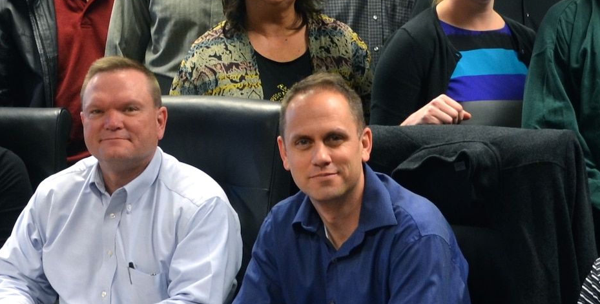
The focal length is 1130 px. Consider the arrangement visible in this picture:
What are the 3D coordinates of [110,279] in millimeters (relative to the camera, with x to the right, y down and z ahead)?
(-421, 284, 2472)

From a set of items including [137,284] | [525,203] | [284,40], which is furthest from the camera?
[284,40]

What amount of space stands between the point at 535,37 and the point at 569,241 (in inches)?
35.1

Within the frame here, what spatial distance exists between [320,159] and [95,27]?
169cm

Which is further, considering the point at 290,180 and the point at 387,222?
the point at 290,180

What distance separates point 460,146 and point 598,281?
0.34m

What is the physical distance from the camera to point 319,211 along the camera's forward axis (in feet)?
6.92

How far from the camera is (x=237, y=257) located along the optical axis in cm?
248

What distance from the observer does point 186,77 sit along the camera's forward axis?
9.70 feet

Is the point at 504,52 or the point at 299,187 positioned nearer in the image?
the point at 299,187

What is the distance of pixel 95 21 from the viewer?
3539mm

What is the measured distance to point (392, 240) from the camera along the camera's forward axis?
2019 mm

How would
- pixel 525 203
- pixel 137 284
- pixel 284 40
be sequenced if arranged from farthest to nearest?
pixel 284 40, pixel 137 284, pixel 525 203

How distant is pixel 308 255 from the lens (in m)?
2.11

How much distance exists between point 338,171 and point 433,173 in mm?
185

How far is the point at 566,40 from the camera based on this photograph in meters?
2.61

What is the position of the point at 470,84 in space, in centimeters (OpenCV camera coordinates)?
(39, -16, 268)

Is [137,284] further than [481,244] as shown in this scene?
Yes

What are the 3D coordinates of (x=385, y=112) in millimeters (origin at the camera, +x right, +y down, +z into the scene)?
(201, -94, 2712)

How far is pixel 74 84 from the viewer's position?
11.4 feet

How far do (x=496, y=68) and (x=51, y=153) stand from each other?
3.94 feet

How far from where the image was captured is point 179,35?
328 cm

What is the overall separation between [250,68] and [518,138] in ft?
3.49
